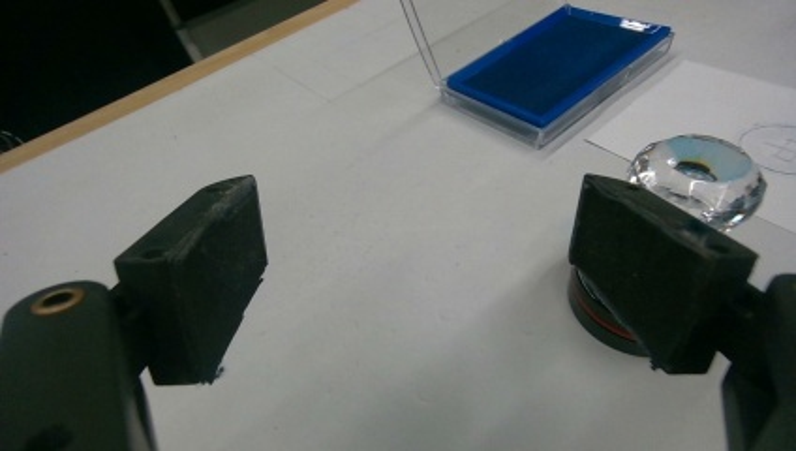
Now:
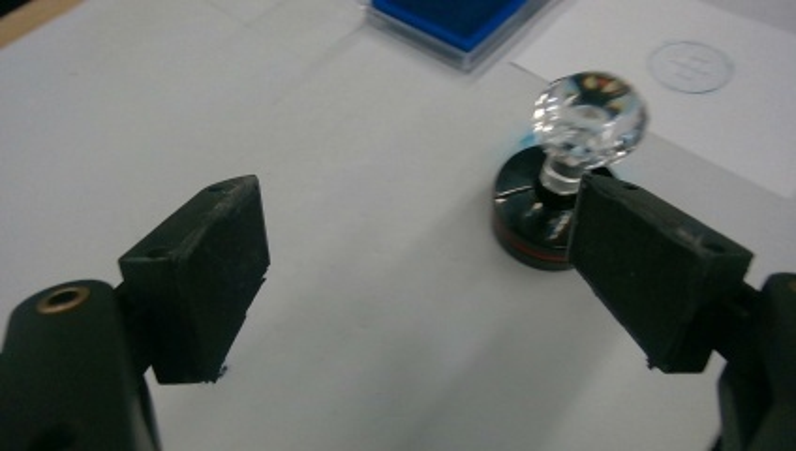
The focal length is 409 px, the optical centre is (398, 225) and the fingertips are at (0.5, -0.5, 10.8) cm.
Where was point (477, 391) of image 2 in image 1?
out of view
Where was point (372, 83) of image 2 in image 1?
[444, 154]
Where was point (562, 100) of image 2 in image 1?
[661, 161]
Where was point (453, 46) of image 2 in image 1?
[527, 122]
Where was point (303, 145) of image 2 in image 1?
[371, 208]
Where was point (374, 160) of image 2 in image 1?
[443, 226]
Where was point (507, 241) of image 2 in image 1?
[587, 317]
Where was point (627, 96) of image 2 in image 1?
[741, 158]
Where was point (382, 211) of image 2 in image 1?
[448, 277]
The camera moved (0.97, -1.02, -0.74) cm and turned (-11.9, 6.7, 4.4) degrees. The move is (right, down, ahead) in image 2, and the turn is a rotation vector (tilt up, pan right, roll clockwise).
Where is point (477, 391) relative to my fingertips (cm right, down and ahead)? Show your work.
In image 1: out of view, so can't triangulate
Estimated depth ≈ 15.9 cm
Right of the camera = (x − centre x) × depth ÷ focal length = (477 − 398) × 15.9 ÷ 409 = 3.1 cm
Down from the camera = (y − centre y) × depth ÷ focal length = (391 − 225) × 15.9 ÷ 409 = 6.5 cm
From the fingertips = (right, down, depth) − fingertips = (3.1, 6.5, 15.9) − (0.5, -0.5, 10.8) = (2.6, 7.0, 5.1) cm
Would closing now pinch that exact spot? no
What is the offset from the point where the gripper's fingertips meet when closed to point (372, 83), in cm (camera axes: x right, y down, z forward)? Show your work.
In image 1: (444, 154)
Lens distortion: small
With the camera's turn undone = (444, 154) rotated by (11.9, -6.7, -4.4) degrees = (388, 61)
Parallax in y = 61 − 83 = -22 px
Pixels from centre = 61 − 225 = -164 px
Depth = (focal length × move down − pixels from centre × move ahead) ÷ parallax = (409 × (-1.02) − (-164) × (-0.74)) ÷ (-22) = (-417.18 − 121.36) ÷ (-22) = -538.54 ÷ (-22) = 24.5 cm
Right of the camera = (x − centre x) × depth ÷ focal length = (372 − 398) × 24.5 ÷ 409 = -1.6 cm
Down from the camera = (y − centre y) × depth ÷ focal length = (83 − 225) × 24.5 ÷ 409 = -8.5 cm
From the fingertips = (right, down, depth) − fingertips = (-1.6, -8.5, 24.5) − (0.5, -0.5, 10.8) = (-2.1, -8.0, 13.7) cm
Would closing now pinch that exact spot? no
